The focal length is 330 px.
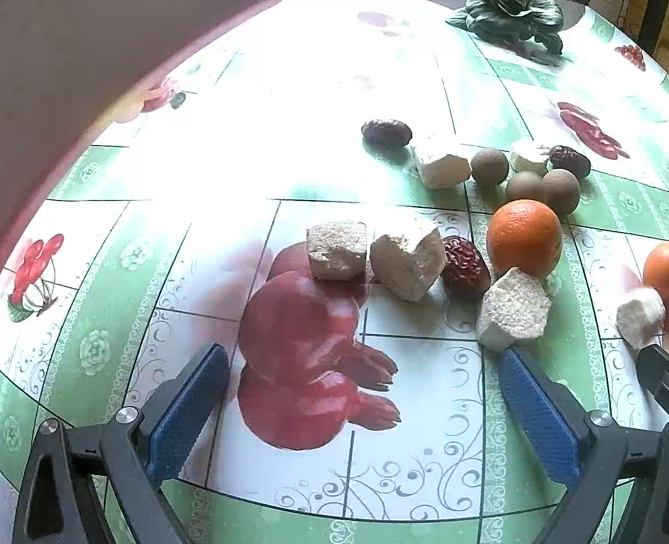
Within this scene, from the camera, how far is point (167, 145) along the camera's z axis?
0.21 metres

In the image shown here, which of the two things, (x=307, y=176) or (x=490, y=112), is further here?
(x=490, y=112)

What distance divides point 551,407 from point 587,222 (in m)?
0.13

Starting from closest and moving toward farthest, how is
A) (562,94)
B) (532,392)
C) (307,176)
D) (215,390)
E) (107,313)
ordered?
(532,392), (215,390), (107,313), (307,176), (562,94)

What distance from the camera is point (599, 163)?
0.17 m

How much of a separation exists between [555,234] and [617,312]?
5.6cm

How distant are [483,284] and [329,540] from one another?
11.1cm

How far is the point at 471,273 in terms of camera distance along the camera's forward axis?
11.9cm

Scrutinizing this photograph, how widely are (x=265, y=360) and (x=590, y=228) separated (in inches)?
7.13

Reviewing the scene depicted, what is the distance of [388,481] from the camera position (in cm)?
9.0

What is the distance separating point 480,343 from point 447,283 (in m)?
0.03

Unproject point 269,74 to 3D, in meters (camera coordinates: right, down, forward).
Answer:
(-0.063, -0.178, 0.253)

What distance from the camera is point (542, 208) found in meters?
0.11

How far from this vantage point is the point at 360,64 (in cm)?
25.8

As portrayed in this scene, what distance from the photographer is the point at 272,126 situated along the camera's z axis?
204mm

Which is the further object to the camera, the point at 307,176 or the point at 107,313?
the point at 307,176

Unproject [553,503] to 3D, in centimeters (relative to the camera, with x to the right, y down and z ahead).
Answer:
(7.6, 8.6, 7.5)

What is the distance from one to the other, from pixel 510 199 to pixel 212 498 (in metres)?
0.19

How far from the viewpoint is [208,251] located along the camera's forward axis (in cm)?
14.9

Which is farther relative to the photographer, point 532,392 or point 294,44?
point 294,44

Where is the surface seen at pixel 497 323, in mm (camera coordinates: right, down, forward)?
(56, 18, 101)

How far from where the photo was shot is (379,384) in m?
0.11

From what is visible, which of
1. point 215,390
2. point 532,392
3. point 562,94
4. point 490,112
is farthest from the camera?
point 562,94
